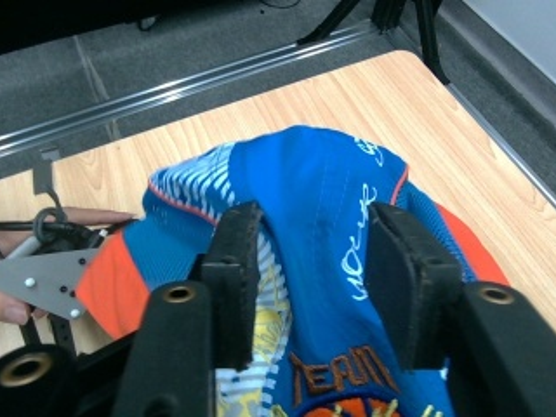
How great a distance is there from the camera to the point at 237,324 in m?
0.07

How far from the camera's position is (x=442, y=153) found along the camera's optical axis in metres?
0.47

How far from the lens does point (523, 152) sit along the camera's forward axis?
4.085 ft

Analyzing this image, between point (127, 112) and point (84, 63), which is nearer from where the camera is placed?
point (127, 112)

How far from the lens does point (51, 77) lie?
1322mm

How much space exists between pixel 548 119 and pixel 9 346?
1.60m

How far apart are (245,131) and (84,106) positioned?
1.03 metres

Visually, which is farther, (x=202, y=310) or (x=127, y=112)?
(x=127, y=112)

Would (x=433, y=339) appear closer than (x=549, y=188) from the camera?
Yes

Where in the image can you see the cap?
(322, 226)

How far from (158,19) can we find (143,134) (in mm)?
1239

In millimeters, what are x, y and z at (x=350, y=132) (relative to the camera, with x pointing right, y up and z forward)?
(92, 97, 482)

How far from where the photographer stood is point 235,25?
1.49 meters

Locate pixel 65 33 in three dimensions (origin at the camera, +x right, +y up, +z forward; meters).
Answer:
(-0.709, 0.582, 1.254)

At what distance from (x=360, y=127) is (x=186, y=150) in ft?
0.73

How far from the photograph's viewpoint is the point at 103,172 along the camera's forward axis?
0.44 meters

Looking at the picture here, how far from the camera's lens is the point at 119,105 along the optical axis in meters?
1.27

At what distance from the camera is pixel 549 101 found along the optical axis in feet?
4.30
